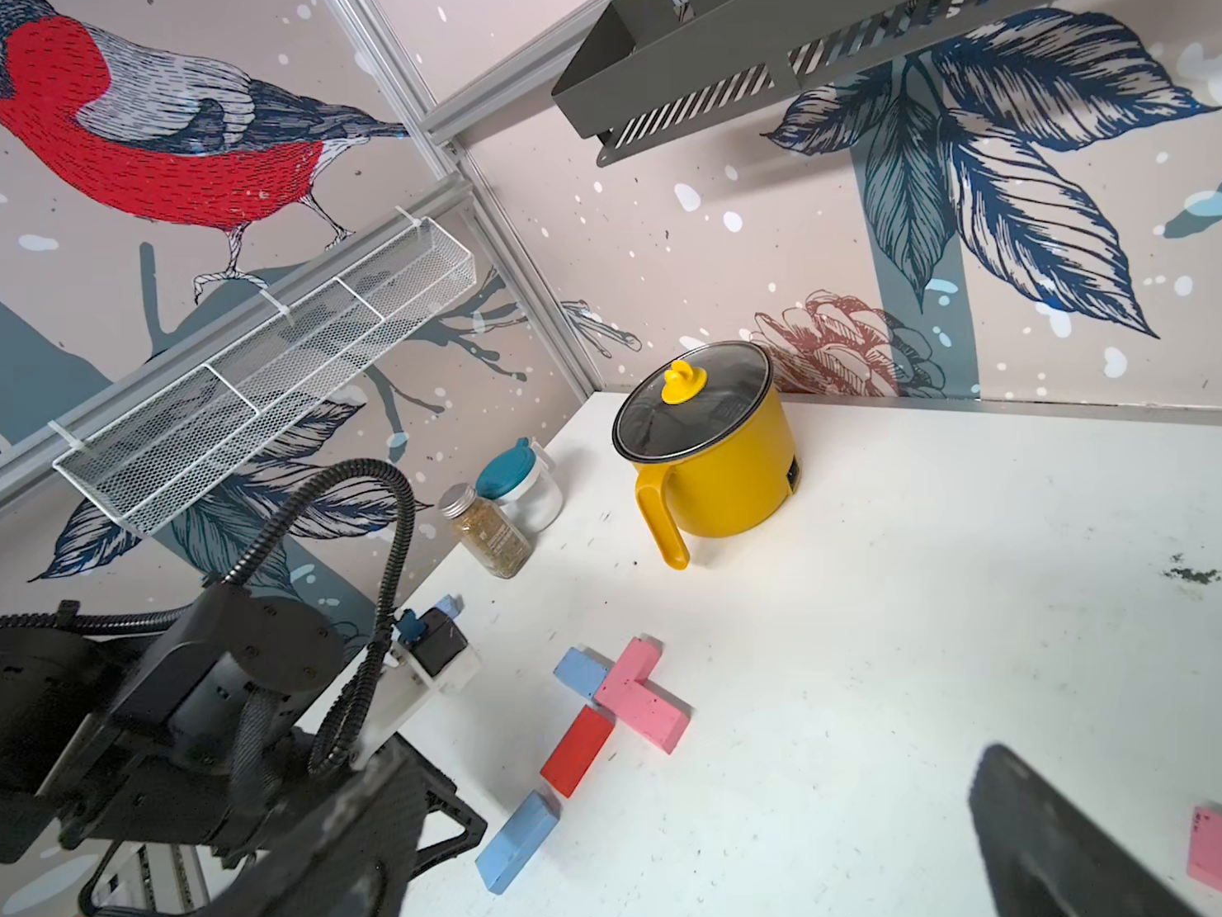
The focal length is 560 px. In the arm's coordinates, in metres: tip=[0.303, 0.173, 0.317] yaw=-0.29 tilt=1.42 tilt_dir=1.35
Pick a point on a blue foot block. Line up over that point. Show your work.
Blue foot block: pixel (531, 823)
Where the gripper would land: below the image
Offset right in the image ~ -0.262 m
Offset up in the image ~ 0.142 m
Image right, in the arm's axes = (cos(yaw), sin(yaw)) = (cos(-0.29), sin(-0.29)) = (0.958, -0.286)
Image up, in the arm's axes = (-sin(yaw), cos(yaw)) = (0.286, 0.958)
Move = offset right * image right + offset up * image up = -0.262 * (0.958, -0.286) + 0.142 * (0.286, 0.958) = (-0.210, 0.211) m
New position = tip + move = (0.303, 0.173) + (-0.210, 0.211) = (0.093, 0.384) m
Distance to move = sqrt((-0.210)**2 + 0.211**2) = 0.298 m
Lined up before the move (within 0.02 m)? 0.298 >= 0.02, so no
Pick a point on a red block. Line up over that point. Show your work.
Red block: pixel (581, 744)
Where the gripper would land: below the image
Offset right in the image ~ -0.226 m
Offset up in the image ~ 0.192 m
Image right, in the arm's axes = (cos(yaw), sin(yaw)) = (cos(-0.29), sin(-0.29)) = (0.958, -0.286)
Image up, in the arm's axes = (-sin(yaw), cos(yaw)) = (0.286, 0.958)
Move = offset right * image right + offset up * image up = -0.226 * (0.958, -0.286) + 0.192 * (0.286, 0.958) = (-0.162, 0.249) m
New position = tip + move = (0.303, 0.173) + (-0.162, 0.249) = (0.141, 0.422) m
Distance to move = sqrt((-0.162)**2 + 0.249**2) = 0.297 m
Lined up before the move (within 0.02 m)? 0.297 >= 0.02, so no
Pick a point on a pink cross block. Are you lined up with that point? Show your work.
Pink cross block: pixel (625, 696)
Where the gripper would land: below the image
Offset right in the image ~ -0.187 m
Offset up in the image ~ 0.222 m
Image right, in the arm's axes = (cos(yaw), sin(yaw)) = (cos(-0.29), sin(-0.29)) = (0.958, -0.286)
Image up, in the arm's axes = (-sin(yaw), cos(yaw)) = (0.286, 0.958)
Move = offset right * image right + offset up * image up = -0.187 * (0.958, -0.286) + 0.222 * (0.286, 0.958) = (-0.116, 0.266) m
New position = tip + move = (0.303, 0.173) + (-0.116, 0.266) = (0.187, 0.439) m
Distance to move = sqrt((-0.116)**2 + 0.266**2) = 0.290 m
Lined up (within 0.02 m)? 0.290 >= 0.02, so no
